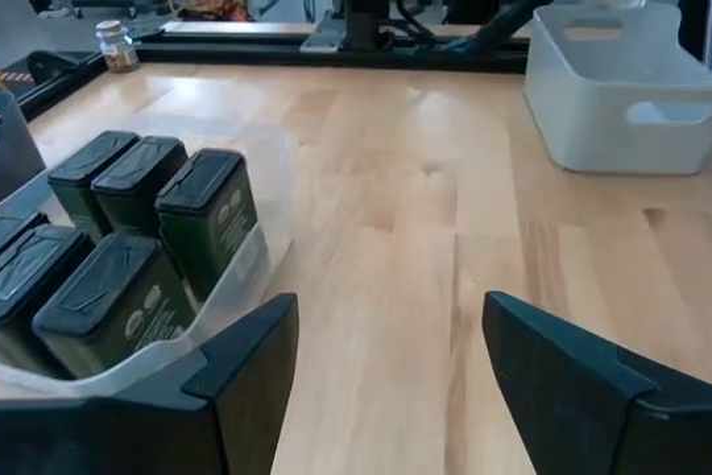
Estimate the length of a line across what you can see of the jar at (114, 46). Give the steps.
Actual size ≈ 4.1 cm
Endpoints: (102, 50), (132, 41)
Apparent size = √((132 − 102)² + (50 − 41)²) = 31 px
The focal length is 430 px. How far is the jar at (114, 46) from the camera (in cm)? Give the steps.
Depth = focal length × actual size ÷ apparent size = 430 × 4.1 ÷ 31 = 56.9 cm
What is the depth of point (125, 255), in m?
0.19
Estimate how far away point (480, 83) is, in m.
0.51
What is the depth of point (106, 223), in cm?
26.1
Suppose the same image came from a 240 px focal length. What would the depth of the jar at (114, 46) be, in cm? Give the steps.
Depth = focal length × actual size ÷ apparent size = 240 × 4.1 ÷ 31 = 31.7 cm
